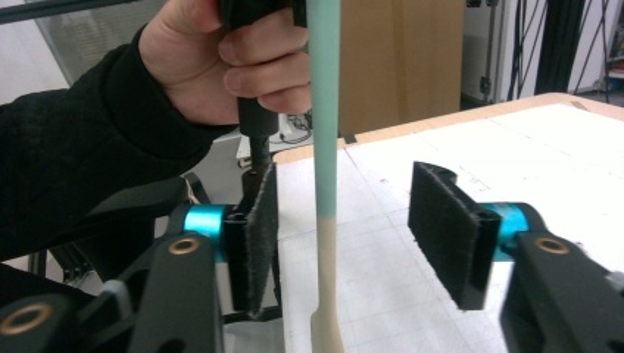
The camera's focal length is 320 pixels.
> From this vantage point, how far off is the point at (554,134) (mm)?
~455 millimetres
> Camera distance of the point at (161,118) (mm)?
~224 millimetres
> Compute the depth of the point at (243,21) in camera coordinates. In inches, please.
~6.9 inches
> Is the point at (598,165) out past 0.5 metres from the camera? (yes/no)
No
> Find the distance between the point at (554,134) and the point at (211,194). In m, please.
~1.613 metres
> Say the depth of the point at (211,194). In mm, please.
~1777 millimetres
